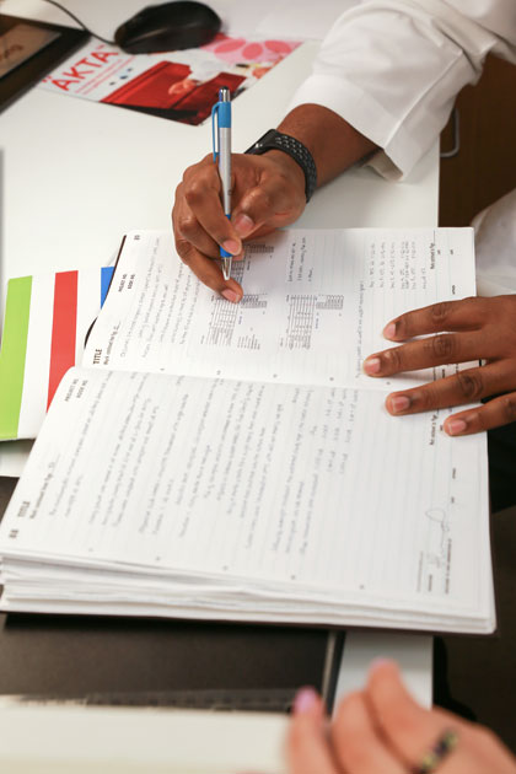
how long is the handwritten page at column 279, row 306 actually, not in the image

0.265 m

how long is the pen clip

0.046 m

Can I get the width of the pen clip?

0.005 m

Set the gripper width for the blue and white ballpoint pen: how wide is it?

0.010 m

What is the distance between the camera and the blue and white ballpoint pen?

0.738 m

